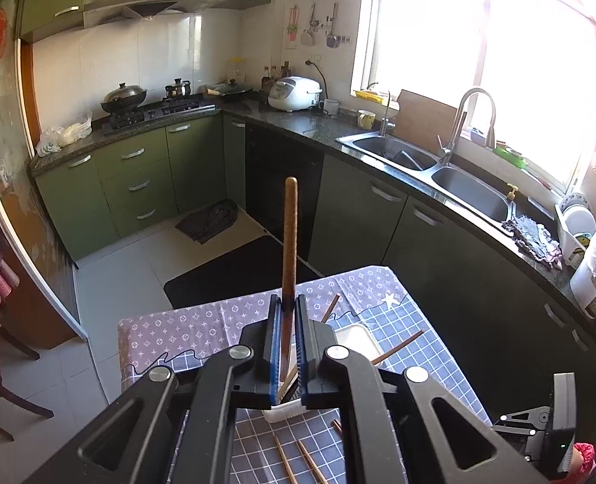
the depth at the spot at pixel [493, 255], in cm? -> 62.7cm
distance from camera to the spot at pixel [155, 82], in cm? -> 141.0cm
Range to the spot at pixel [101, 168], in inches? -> 42.7in
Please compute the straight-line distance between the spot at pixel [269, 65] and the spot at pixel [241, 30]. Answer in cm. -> 52.7cm
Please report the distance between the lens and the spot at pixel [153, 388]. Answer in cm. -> 5.7cm
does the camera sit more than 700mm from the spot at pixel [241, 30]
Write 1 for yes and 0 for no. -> 1
